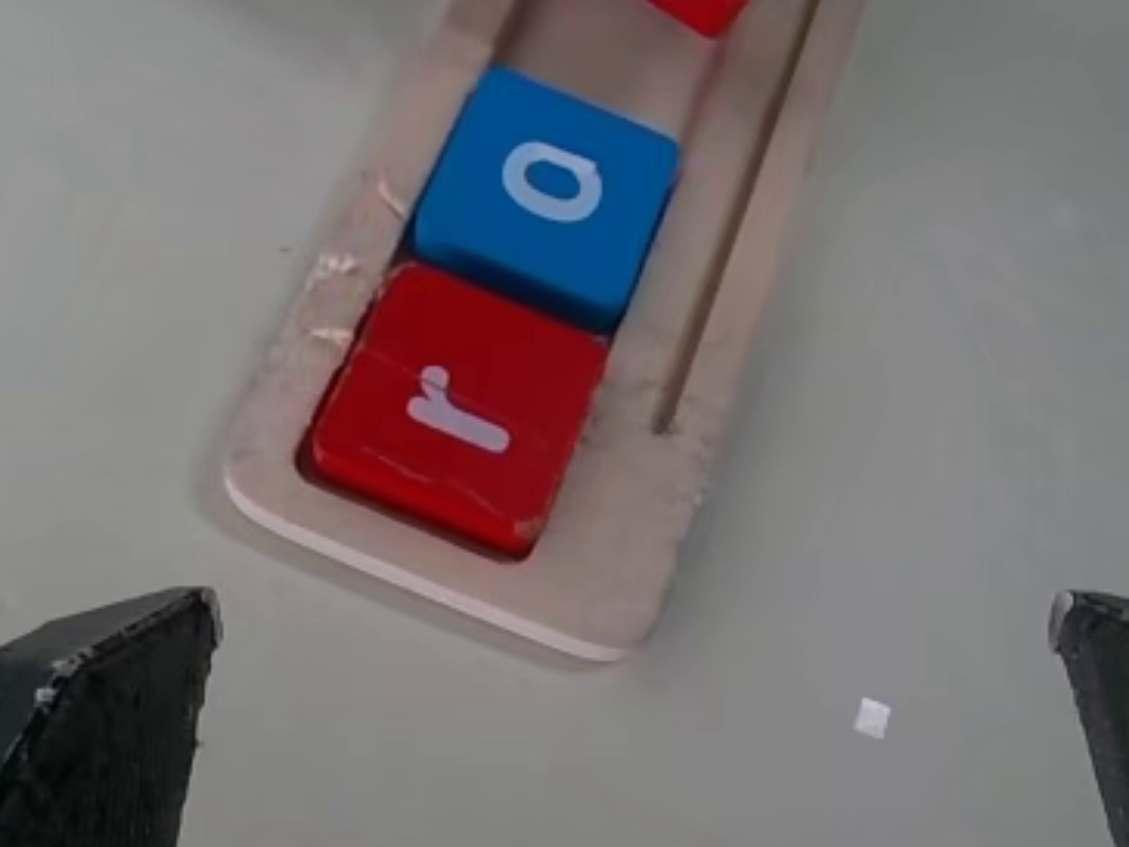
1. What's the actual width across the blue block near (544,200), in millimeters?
30 mm
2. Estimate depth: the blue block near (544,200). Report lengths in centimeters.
16.7 cm
